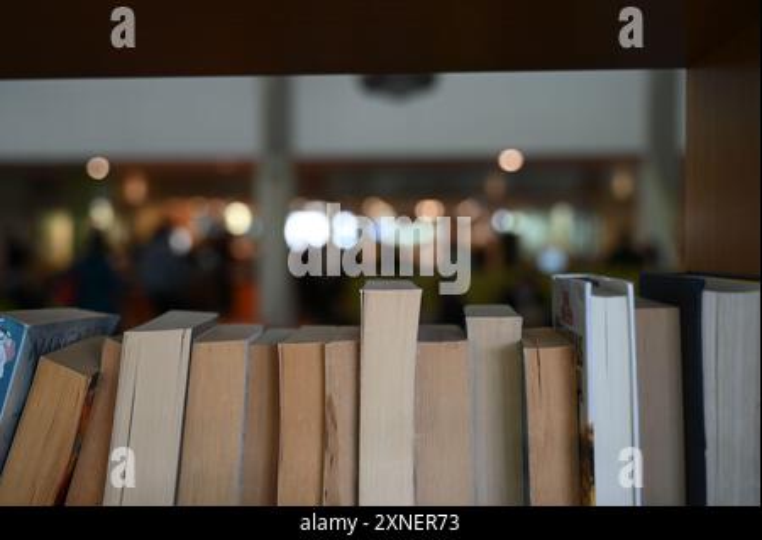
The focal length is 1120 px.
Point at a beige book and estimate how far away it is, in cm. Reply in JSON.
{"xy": [388, 393], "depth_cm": 78.1}
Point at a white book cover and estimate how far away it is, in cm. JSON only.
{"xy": [603, 383], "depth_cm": 77.1}
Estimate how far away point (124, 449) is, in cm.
78.8
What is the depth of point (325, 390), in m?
0.790
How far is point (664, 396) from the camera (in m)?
0.789
